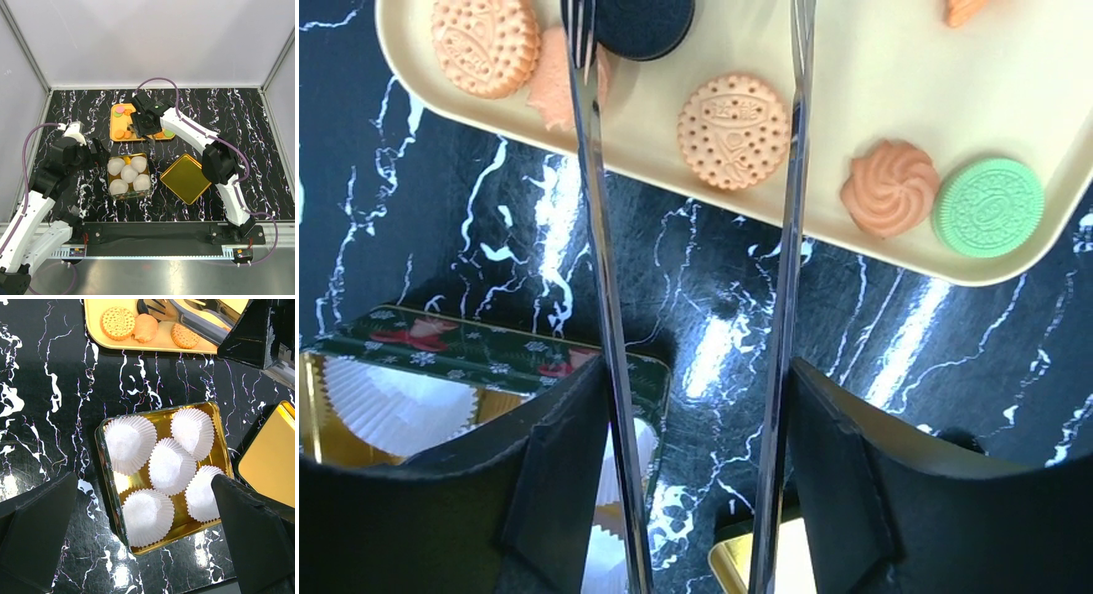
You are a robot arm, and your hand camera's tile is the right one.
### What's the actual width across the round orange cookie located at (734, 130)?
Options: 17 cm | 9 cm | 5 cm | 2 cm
5 cm

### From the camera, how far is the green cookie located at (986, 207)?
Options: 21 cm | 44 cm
21 cm

